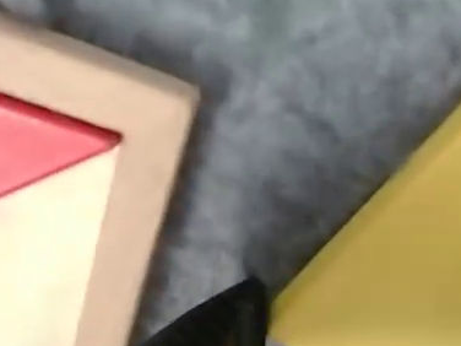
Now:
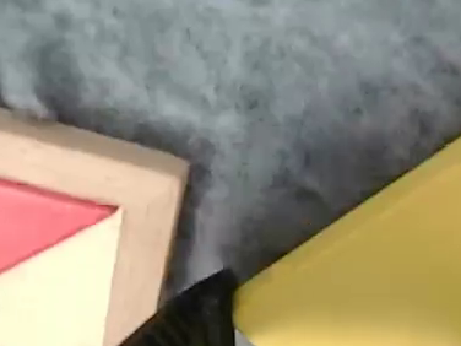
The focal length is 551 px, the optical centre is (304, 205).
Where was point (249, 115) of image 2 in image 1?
[262, 28]
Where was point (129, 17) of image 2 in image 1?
out of view
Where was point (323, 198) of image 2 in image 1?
[337, 132]
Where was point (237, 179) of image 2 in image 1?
[243, 104]
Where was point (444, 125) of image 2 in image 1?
out of view
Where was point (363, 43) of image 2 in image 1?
out of view
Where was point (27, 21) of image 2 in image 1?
out of view
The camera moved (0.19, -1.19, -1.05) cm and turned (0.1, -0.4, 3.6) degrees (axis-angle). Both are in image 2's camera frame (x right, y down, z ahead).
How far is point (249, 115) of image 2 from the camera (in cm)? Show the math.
Match in image 1: (262, 28)
Lens distortion: small
Corrected for the turn = (262, 28) rotated by (-0.1, 0.4, -3.6) degrees = (255, 32)
Shift in y = 32 - 115 = -83 px
Pixels from centre = 32 - 205 = -173 px
Depth = (focal length · move down - pixels from centre · move ahead) / shift = (551 · (-1.19) - (-173) · (-1.05)) / (-83) = (-655.69 - 181.65) / (-83) = -837.34 / (-83) = 10.1 cm
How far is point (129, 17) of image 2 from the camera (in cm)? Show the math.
Match in image 1: out of view, so can't triangulate
Estimated depth ≈ 9.2 cm
